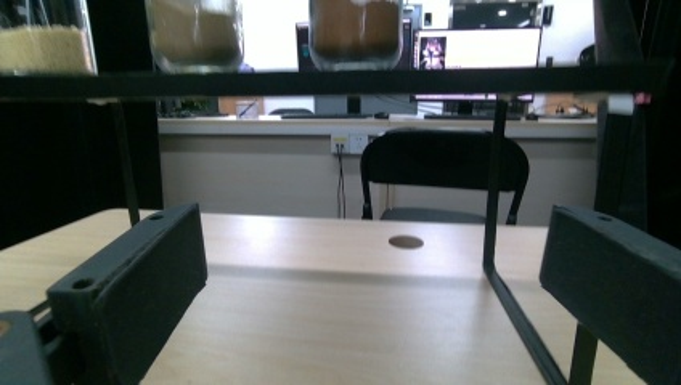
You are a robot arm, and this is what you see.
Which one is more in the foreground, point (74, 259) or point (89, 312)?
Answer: Point (89, 312)
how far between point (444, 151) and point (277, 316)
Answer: About 68.9 cm
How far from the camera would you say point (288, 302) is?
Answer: About 35.4 cm
